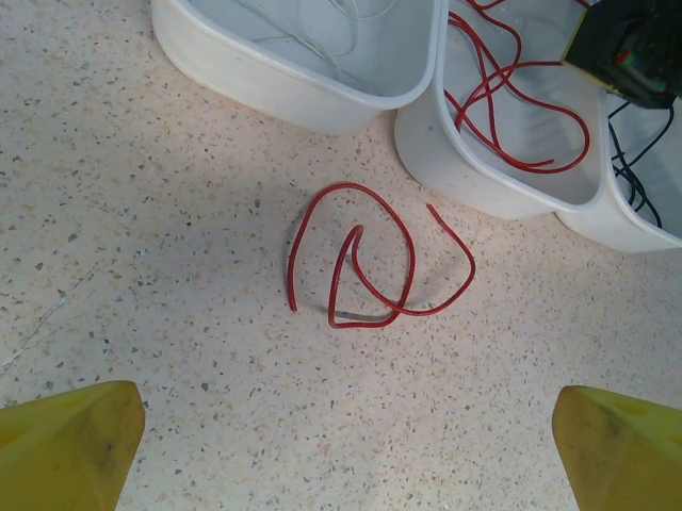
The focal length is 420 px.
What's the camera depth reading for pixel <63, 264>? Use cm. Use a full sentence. Looking through the camera, pixel <63, 264> is about 19.3 cm away.
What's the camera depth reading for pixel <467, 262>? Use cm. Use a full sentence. Looking through the camera, pixel <467, 262> is about 31.2 cm away.
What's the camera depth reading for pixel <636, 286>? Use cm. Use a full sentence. Looking through the camera, pixel <636, 286> is about 41.4 cm away.
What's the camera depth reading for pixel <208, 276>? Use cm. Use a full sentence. Looking through the camera, pixel <208, 276> is about 22.3 cm away.
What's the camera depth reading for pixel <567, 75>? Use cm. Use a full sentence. Looking through the camera, pixel <567, 75> is about 35.7 cm away.
